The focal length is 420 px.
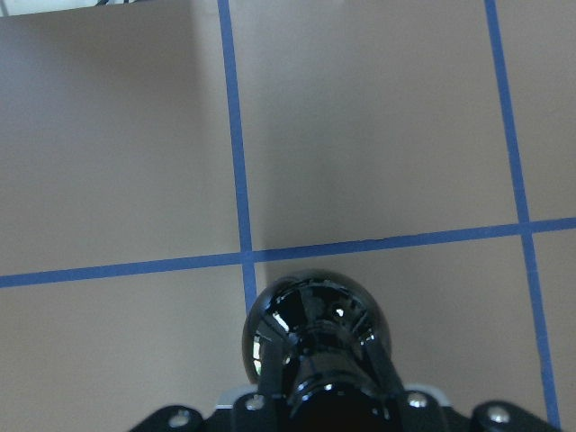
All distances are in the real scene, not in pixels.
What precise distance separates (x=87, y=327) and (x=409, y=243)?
0.927ft

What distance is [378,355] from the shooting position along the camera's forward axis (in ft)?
0.477

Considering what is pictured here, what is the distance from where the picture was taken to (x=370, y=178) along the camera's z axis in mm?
364

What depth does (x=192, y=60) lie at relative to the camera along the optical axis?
373 millimetres

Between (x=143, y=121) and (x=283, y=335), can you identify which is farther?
(x=143, y=121)

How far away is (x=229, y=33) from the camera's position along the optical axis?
0.376 metres

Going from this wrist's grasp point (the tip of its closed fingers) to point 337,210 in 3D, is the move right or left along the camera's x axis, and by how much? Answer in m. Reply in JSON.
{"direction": "right", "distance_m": 0.027}

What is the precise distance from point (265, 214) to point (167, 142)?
0.107 m

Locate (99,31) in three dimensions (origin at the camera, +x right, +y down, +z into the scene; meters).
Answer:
(-0.174, -0.167, 0.375)

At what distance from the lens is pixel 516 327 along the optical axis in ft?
1.159

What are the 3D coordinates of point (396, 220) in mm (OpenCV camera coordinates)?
(91, 4, 361)

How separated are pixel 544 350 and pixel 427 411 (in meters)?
0.308

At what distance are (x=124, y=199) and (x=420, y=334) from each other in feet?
0.916

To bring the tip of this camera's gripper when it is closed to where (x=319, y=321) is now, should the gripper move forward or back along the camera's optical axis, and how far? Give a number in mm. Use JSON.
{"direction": "forward", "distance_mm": 31}

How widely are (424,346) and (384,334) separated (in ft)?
0.520

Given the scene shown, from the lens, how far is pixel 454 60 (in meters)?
0.374

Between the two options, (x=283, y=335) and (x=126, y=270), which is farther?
(x=126, y=270)

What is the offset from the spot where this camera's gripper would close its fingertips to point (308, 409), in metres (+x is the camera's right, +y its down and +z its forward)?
(-0.007, -0.003, -0.041)

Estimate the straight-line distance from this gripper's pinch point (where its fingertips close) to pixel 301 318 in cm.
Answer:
3.8

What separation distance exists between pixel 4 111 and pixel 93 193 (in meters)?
0.111

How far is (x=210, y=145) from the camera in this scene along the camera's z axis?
366 mm

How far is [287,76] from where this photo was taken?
37.2cm

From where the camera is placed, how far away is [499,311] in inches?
13.95

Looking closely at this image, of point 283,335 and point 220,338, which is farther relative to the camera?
point 220,338

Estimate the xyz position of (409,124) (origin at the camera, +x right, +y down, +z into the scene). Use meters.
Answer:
(0.104, -0.080, 0.369)
